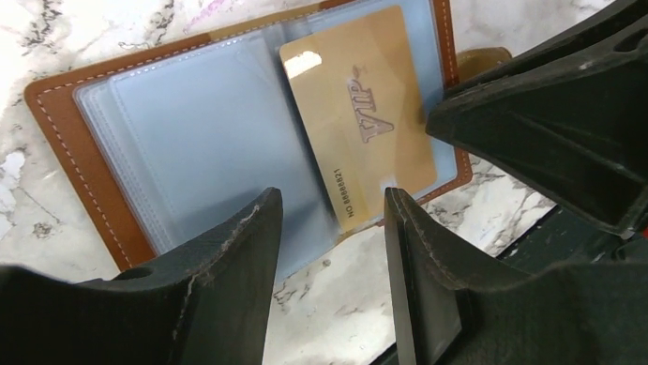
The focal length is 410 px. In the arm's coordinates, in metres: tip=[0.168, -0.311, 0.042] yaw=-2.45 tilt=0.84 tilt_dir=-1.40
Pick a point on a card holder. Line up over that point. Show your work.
Card holder: pixel (56, 117)
Spot straight below the gripper: (313, 185)
Offset right in the picture ≈ -0.083 m
Offset up in the picture ≈ 0.032 m
Picture right, in the arm's axes = (cos(yaw), sin(yaw)) = (cos(-2.45), sin(-2.45)) = (-0.770, -0.638)
Picture up, in the arm's axes = (-sin(yaw), cos(yaw)) = (0.638, -0.770)
Move = offset right × picture right + offset up × picture up = -0.083 × (-0.770, -0.638) + 0.032 × (0.638, -0.770) = (0.084, 0.028) m
Target = tip + move = (0.168, -0.311) + (0.084, 0.028) = (0.252, -0.283) m
Distance to move = √(0.084² + 0.028²) = 0.089 m
Lined up before the move (within 0.02 m)? 0.089 ≥ 0.02, so no
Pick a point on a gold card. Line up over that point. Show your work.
Gold card: pixel (364, 117)
Spot straight below the gripper: (313, 185)
Offset right in the picture ≈ 0.021 m
Offset up in the picture ≈ 0.027 m
Picture right, in the arm's axes = (cos(yaw), sin(yaw)) = (cos(-2.45), sin(-2.45)) = (-0.770, -0.638)
Picture up, in the arm's axes = (-sin(yaw), cos(yaw)) = (0.638, -0.770)
Move = offset right × picture right + offset up × picture up = 0.021 × (-0.770, -0.638) + 0.027 × (0.638, -0.770) = (0.001, -0.034) m
Target = tip + move = (0.168, -0.311) + (0.001, -0.034) = (0.169, -0.345) m
Distance to move = √(0.001² + (-0.034)²) = 0.034 m
Lined up before the move (within 0.02 m)? 0.034 ≥ 0.02, so no
